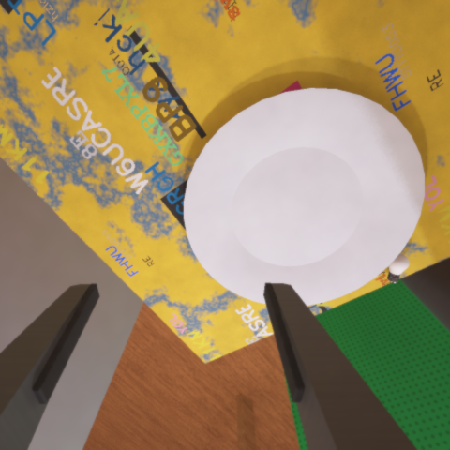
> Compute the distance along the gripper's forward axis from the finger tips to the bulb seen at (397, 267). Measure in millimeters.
167
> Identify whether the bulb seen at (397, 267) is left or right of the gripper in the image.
right
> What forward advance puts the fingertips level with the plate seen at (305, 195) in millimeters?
195
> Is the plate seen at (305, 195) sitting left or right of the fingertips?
right
